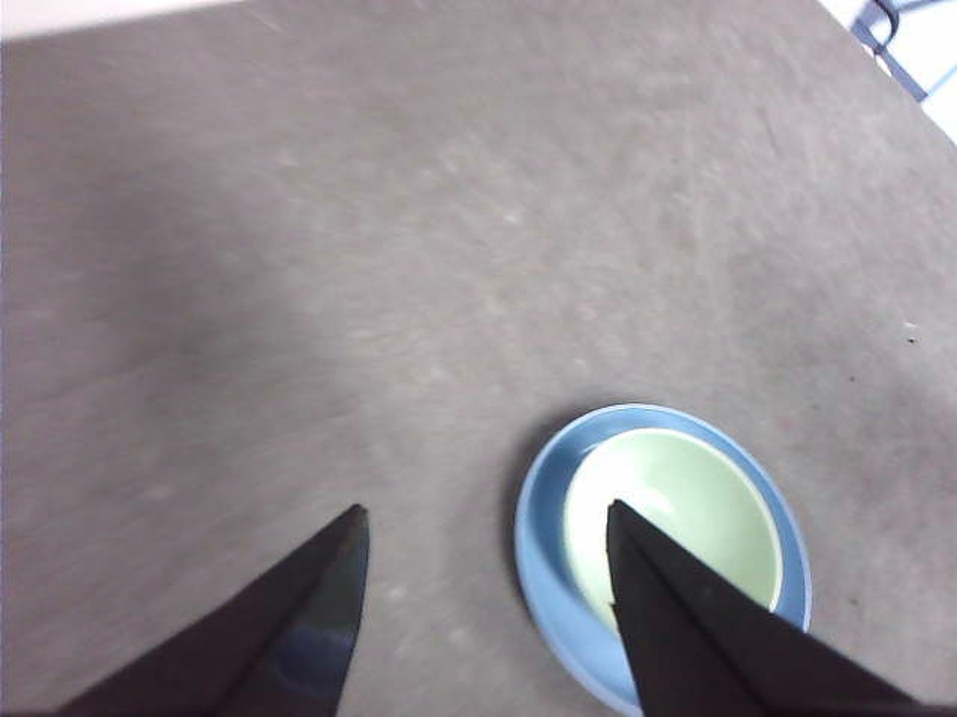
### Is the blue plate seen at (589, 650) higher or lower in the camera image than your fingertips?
In the camera image, the blue plate seen at (589, 650) appears lower than the fingertips.

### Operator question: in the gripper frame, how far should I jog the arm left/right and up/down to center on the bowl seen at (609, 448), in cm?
The alignment correction needed for the bowl seen at (609, 448) in the end effector's frame is 7.3 cm right and 12.8 cm down.

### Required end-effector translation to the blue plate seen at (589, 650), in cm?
Reaching the blue plate seen at (589, 650) means the fingers travel 5.9 cm right, 23.8 cm down and 21.9 cm forward.

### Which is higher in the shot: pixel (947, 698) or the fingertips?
In the shot, the fingertips appear higher than pixel (947, 698).

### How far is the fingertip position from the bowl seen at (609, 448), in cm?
The Euclidean distance from the gripper fingertips to the bowl seen at (609, 448) is 30.6 cm.

